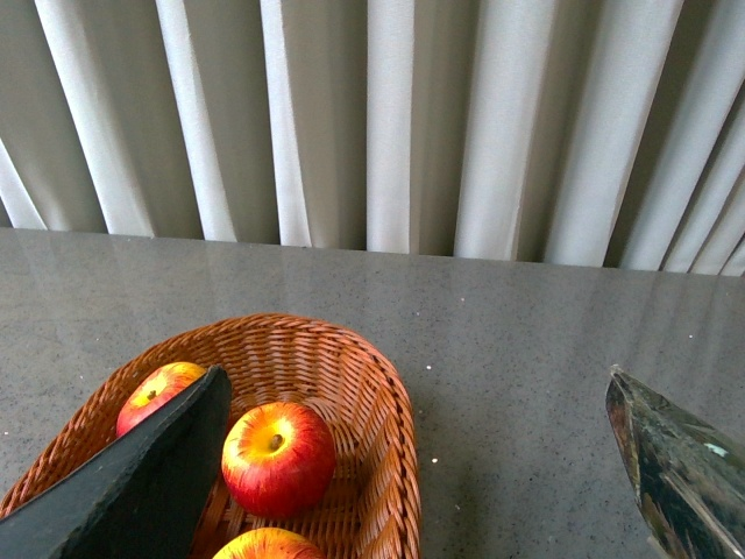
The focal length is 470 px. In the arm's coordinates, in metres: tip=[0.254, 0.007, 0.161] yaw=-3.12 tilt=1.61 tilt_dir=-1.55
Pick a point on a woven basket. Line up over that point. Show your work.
Woven basket: pixel (391, 408)
Where the gripper would land: below the image
Error right in the image ≈ 0.010 m
Error up in the image ≈ 0.166 m
Image right, in the arm's axes = (cos(yaw), sin(yaw)) = (cos(-3.12), sin(-3.12)) = (-1.000, -0.022)
Image up, in the arm's axes = (-sin(yaw), cos(yaw)) = (0.022, -1.000)
Move = error right * image right + error up * image up = 0.010 * (-1.000, -0.022) + 0.166 * (0.022, -1.000) = (-0.006, -0.166) m
Target = tip + move = (0.254, 0.007) + (-0.006, -0.166) = (0.248, -0.159) m
Length of the move = sqrt((-0.006)^2 + (-0.166)^2) = 0.166 m
Lined up before the move (within 0.02 m)? 0.166 >= 0.02, so no
